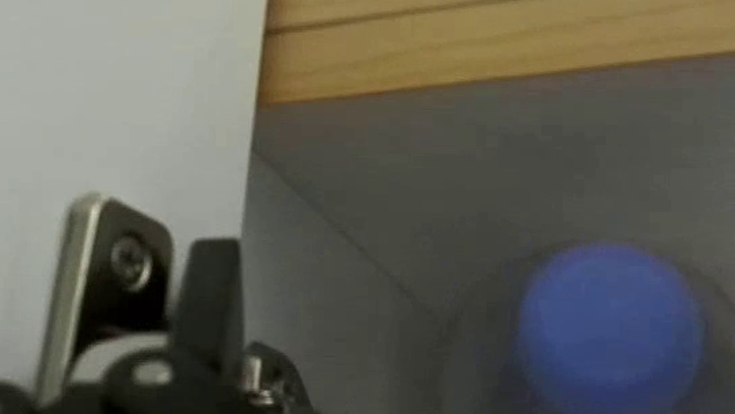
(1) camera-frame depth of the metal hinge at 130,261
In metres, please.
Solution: Estimated at 0.145 metres.
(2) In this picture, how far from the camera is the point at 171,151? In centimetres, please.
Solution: It's roughly 16.2 centimetres from the lens.
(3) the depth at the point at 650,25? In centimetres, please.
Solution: Around 17.3 centimetres.
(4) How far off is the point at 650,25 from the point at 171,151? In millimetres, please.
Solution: Just about 85 millimetres.
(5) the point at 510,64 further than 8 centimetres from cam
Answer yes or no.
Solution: yes
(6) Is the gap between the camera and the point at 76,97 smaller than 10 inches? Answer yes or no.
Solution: yes
